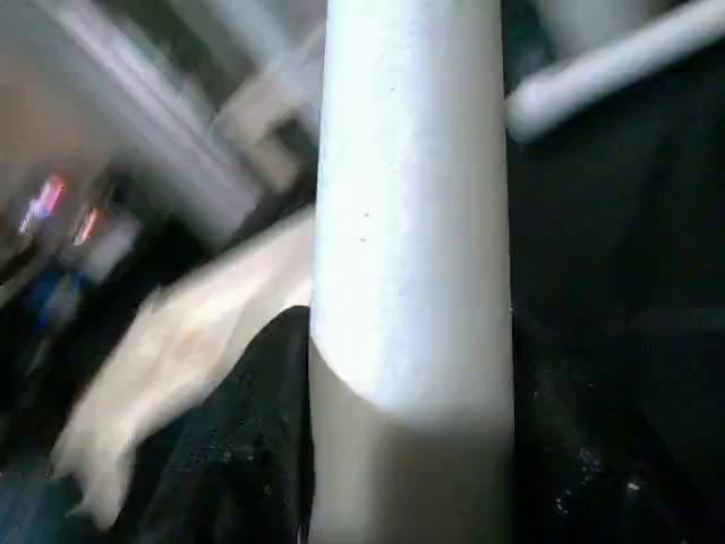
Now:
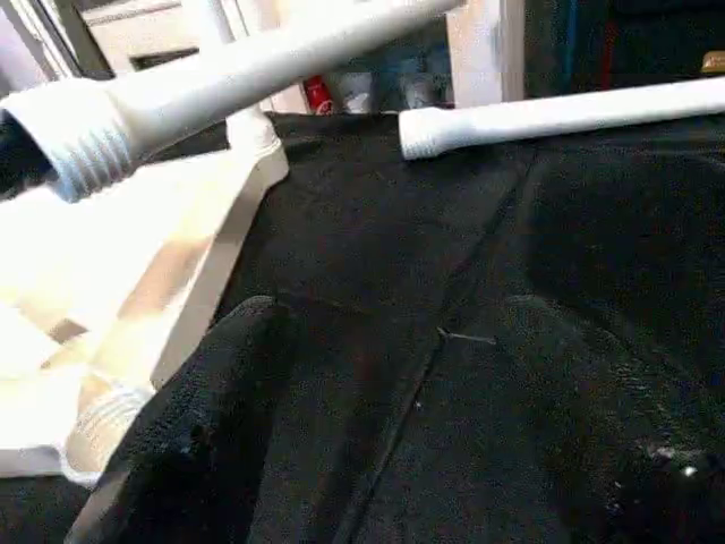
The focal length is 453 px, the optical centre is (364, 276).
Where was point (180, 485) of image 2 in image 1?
on the gripper
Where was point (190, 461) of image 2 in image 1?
on the gripper
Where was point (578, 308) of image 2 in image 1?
out of view
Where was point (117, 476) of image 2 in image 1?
on the gripper
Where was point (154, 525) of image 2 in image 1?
on the gripper
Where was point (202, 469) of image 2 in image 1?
on the gripper
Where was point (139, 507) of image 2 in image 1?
on the gripper
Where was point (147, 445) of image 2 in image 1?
on the gripper
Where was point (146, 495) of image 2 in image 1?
on the gripper
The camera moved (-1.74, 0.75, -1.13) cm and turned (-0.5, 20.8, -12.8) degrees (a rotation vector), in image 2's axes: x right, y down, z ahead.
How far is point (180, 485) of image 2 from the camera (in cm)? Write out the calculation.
In image 1: it moves with the camera, so can't triangulate
Depth ≈ 6.2 cm
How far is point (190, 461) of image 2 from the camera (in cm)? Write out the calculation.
In image 1: it moves with the camera, so can't triangulate
Depth ≈ 6.3 cm
